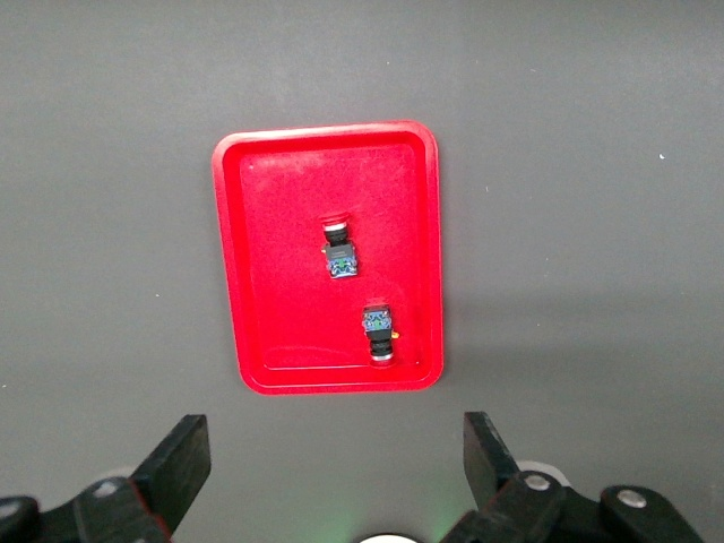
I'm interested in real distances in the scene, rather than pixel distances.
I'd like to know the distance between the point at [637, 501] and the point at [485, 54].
Around 51cm

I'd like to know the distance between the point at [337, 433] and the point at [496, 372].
Around 24cm

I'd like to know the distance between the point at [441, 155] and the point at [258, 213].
Around 24cm

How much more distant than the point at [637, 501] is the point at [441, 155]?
Around 43cm

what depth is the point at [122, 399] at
Around 62cm

